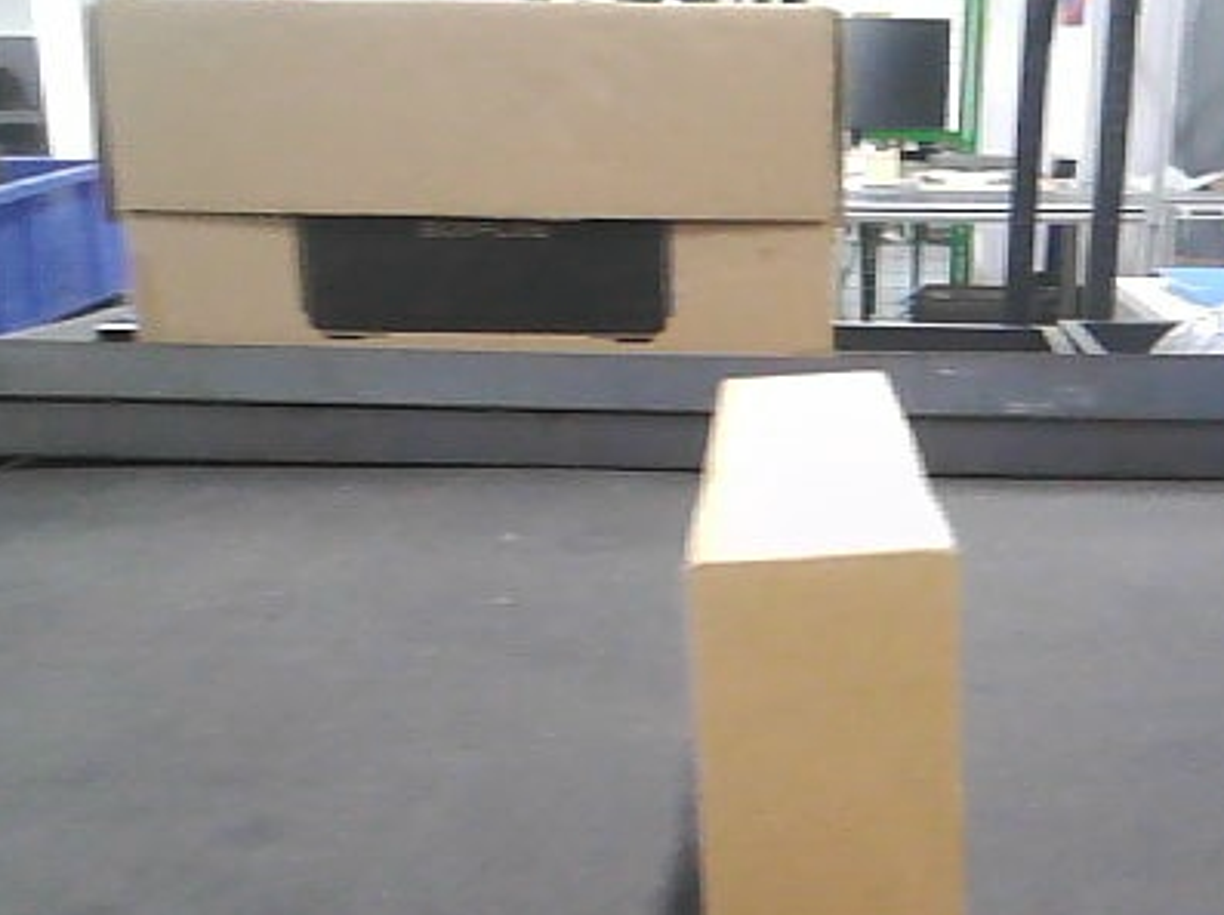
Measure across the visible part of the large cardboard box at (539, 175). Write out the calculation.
True span ≈ 45.3 cm
Edge pixels: (106, 168), (840, 181)
Apparent span = sqrt((840 - 106)^2 + (181 - 168)^2) = 734 px
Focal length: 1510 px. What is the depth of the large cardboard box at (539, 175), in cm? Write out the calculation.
Distance = focal length * true span / apparent span = 1510 * 45.3 / 734 = 93.2 cm
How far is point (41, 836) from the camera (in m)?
0.510
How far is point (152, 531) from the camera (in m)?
0.877
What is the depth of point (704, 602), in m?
0.245
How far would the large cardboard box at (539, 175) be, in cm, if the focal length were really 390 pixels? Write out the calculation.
Distance = focal length * true span / apparent span = 390 * 45.3 / 734 = 24.1 cm
